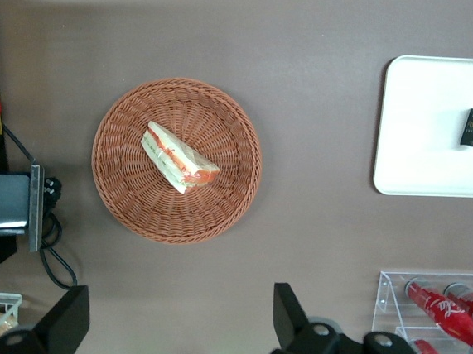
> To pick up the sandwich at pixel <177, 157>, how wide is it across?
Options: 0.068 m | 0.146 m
0.068 m
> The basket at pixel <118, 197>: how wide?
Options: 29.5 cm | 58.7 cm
29.5 cm
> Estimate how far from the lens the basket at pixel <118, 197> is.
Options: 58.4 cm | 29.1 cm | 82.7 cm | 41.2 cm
58.4 cm
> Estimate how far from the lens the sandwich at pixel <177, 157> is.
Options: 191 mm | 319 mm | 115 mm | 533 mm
533 mm
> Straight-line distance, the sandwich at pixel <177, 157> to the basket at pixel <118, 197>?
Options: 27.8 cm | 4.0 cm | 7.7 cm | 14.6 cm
14.6 cm
